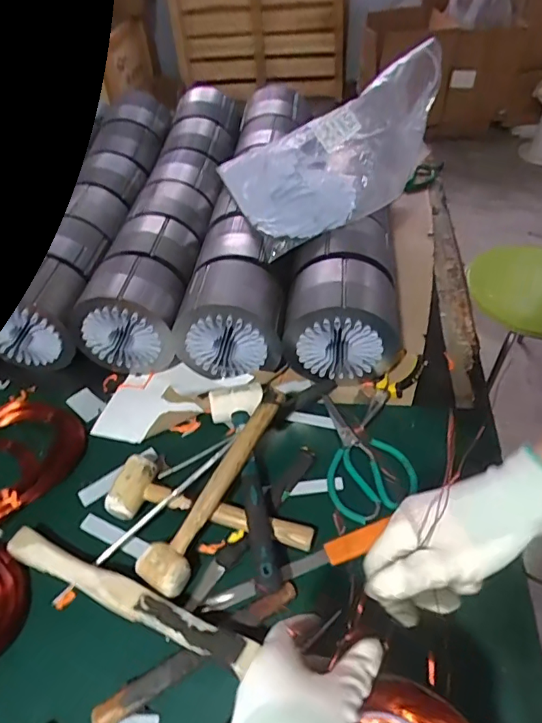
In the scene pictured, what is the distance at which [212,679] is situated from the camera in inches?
21.26

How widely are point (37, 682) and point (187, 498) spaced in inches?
9.43

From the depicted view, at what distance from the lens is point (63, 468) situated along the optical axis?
69.2 centimetres

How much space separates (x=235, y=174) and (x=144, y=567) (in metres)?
0.632

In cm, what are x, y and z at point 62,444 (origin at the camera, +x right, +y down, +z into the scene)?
(-29.3, 11.7, 70.0)

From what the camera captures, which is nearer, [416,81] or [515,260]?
[416,81]

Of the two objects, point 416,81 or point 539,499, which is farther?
point 416,81

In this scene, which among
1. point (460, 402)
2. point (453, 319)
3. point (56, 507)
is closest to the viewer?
point (56, 507)

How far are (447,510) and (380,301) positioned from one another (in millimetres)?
403

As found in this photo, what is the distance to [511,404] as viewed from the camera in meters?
1.736

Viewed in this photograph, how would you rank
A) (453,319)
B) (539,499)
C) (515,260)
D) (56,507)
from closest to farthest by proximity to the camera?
(539,499)
(56,507)
(453,319)
(515,260)

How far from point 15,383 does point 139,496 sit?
0.340 metres

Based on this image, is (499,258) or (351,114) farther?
(499,258)

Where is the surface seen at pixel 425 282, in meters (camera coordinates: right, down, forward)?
(0.280, -0.144, 0.905)

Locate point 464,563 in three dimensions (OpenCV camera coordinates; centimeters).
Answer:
(12.6, 13.1, 32.5)

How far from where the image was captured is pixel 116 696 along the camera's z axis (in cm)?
50.1

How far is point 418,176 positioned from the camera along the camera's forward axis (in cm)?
119.0

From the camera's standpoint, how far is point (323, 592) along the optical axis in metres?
0.562

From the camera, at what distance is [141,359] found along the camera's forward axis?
778mm

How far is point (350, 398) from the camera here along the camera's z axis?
753 mm

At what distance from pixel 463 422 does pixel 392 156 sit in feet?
1.650

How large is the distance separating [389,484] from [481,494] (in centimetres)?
31.4

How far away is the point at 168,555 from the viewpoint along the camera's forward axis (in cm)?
56.4
